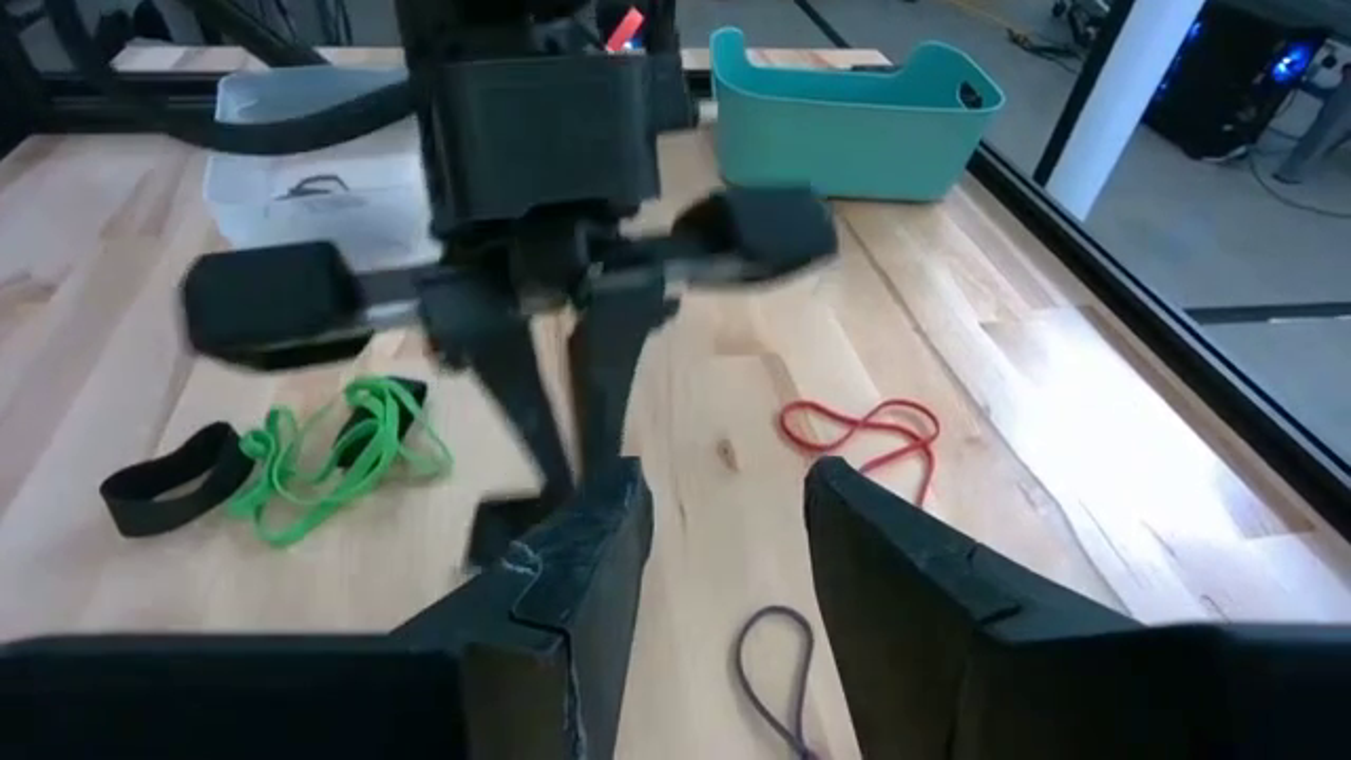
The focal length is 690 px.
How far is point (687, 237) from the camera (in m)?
0.222
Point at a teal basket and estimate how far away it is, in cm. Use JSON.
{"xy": [866, 134], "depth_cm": 46.8}
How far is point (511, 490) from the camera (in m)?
0.304
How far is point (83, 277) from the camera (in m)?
0.390
